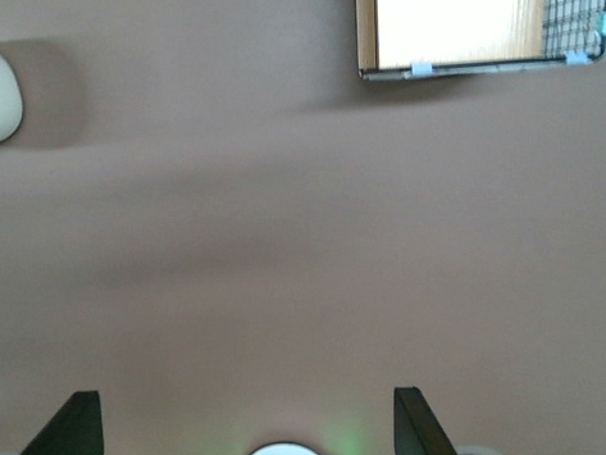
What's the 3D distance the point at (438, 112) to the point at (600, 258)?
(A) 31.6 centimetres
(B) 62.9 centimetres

A

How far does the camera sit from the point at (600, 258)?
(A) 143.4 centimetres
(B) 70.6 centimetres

B

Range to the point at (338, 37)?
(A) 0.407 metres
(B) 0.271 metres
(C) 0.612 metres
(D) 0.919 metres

C

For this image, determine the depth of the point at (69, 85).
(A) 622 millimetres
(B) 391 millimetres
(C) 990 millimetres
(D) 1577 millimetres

A

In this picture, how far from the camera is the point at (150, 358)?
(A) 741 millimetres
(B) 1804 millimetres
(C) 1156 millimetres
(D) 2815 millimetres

A

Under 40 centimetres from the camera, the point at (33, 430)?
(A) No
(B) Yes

A

